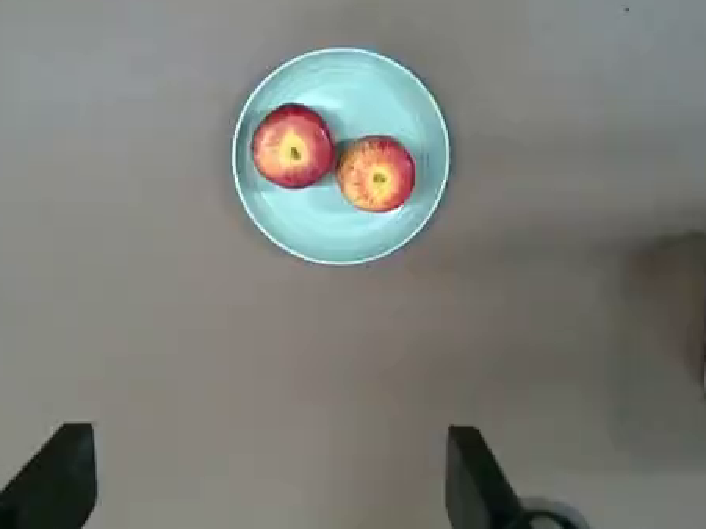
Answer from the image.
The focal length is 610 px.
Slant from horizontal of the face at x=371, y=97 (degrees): 5 deg
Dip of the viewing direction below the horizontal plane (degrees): 76 deg
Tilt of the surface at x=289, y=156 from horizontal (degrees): 1 deg
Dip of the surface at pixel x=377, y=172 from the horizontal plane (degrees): 5 deg
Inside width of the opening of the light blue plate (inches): 7 inches
